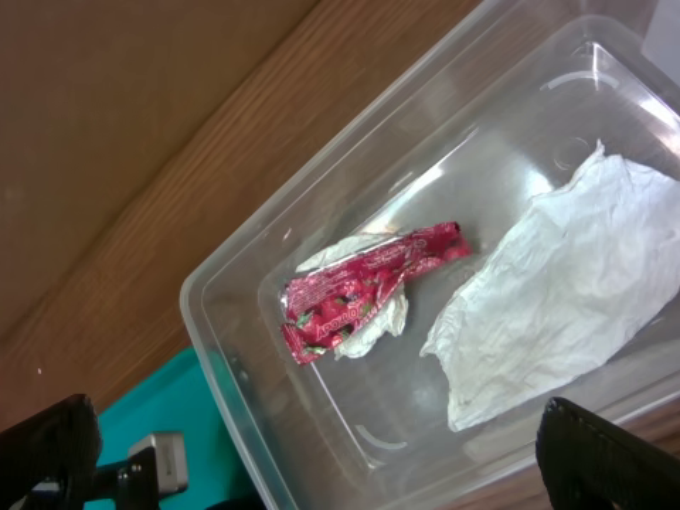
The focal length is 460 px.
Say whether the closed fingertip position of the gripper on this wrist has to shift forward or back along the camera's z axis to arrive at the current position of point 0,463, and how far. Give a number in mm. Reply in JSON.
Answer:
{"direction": "back", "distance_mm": 30}

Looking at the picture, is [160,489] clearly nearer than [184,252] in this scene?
Yes

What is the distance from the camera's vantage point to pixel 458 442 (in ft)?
1.036

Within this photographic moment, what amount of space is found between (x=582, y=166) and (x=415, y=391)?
185 millimetres

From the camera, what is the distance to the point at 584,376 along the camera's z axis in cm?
27.6

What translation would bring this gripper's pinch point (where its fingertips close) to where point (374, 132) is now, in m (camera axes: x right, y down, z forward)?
(0.025, -0.106, 0.176)

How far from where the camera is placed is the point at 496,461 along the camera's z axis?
0.992ft

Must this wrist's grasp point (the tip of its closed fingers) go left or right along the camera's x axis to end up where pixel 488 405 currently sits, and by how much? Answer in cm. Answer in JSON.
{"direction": "right", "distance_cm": 9.5}

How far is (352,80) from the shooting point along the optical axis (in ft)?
1.240

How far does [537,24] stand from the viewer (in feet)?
0.894

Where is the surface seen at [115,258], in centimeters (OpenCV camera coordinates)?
(-25.9, 0.4, 51.5)

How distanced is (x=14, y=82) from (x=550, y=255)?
0.390 m

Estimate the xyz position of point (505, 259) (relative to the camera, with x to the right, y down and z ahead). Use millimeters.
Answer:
(106, 3, 301)

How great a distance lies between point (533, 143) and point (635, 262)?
9.6 centimetres

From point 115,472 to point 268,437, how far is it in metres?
0.126

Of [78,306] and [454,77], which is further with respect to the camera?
[78,306]

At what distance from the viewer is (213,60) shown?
40.0 centimetres

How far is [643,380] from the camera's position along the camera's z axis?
27.0 centimetres

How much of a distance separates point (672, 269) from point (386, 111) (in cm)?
17.8

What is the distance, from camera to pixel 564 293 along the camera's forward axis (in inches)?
10.97

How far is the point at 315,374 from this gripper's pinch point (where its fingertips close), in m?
0.288

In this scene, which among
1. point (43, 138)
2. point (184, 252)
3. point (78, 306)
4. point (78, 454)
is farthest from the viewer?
point (78, 306)

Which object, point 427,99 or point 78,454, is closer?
point 78,454

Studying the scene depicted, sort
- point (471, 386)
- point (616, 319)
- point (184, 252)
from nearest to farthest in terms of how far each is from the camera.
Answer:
point (616, 319)
point (471, 386)
point (184, 252)

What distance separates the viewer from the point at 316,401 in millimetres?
373

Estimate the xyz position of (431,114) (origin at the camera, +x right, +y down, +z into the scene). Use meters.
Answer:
(0.060, -0.093, 0.305)

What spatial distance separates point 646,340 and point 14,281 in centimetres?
61.4
